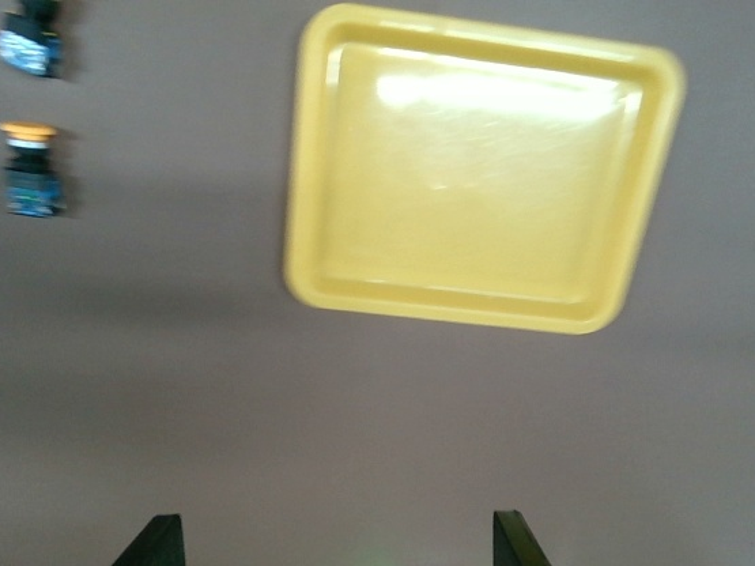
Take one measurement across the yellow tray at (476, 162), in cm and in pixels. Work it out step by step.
Real size ≈ 33.6 cm
Edge pixels: (293, 150), (652, 197)
Apparent size = √((652 − 293)² + (197 − 150)²) = 362 px
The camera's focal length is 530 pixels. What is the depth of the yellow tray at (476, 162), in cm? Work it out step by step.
Depth = focal length × real size / apparent size = 530 × 33.6 / 362 = 49.2 cm
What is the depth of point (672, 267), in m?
0.540
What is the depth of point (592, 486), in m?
0.635
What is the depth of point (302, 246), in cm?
49.6
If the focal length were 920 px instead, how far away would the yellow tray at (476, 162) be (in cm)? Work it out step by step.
Depth = focal length × real size / apparent size = 920 × 33.6 / 362 = 85.4 cm
